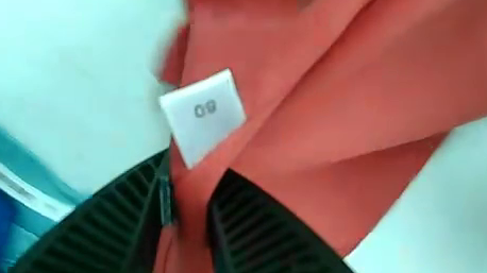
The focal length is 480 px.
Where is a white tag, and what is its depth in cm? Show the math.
Position in the image: (203, 112)
Edge pixels: (193, 83), (218, 143)
Apparent size = √((218 - 193)² + (143 - 83)²) = 65 px
Physical size ≈ 1.7 cm
Depth = focal length × physical size / apparent size = 480 × 1.7 / 65 = 12.6 cm
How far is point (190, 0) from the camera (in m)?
0.22
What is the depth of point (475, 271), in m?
0.23
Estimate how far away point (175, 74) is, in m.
0.23
